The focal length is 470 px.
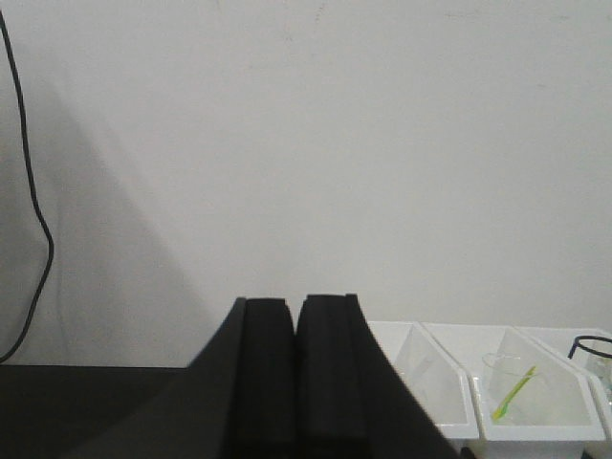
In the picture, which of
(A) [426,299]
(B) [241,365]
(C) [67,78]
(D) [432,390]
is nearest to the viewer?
(B) [241,365]

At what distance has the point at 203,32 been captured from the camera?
0.774 meters

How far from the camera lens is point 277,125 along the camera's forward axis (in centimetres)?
79.7

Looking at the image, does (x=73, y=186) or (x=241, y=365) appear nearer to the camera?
(x=241, y=365)

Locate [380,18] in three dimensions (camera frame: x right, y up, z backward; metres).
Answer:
(0.137, 0.319, -0.791)

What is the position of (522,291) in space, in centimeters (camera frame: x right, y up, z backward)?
(40.6, -14.7, -86.2)

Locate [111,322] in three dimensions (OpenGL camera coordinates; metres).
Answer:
(-0.319, -0.193, -0.809)

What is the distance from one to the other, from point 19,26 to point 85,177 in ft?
0.844

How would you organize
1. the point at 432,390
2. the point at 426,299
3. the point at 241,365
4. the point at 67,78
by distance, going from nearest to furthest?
1. the point at 241,365
2. the point at 432,390
3. the point at 67,78
4. the point at 426,299

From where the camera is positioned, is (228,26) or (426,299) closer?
(228,26)

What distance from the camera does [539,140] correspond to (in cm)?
83.5

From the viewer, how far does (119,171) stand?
2.577 feet

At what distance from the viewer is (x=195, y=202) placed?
0.800 metres

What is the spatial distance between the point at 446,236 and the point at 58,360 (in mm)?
703

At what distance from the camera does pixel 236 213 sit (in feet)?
2.648

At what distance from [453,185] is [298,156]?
0.910 feet

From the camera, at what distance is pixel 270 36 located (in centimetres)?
78.2

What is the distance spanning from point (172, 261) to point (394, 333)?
0.392 metres

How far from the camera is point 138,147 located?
784 millimetres

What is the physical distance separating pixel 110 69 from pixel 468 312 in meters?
0.744

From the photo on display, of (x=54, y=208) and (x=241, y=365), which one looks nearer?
(x=241, y=365)

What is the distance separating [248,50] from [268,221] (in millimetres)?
288

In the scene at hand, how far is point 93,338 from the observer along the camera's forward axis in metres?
0.810
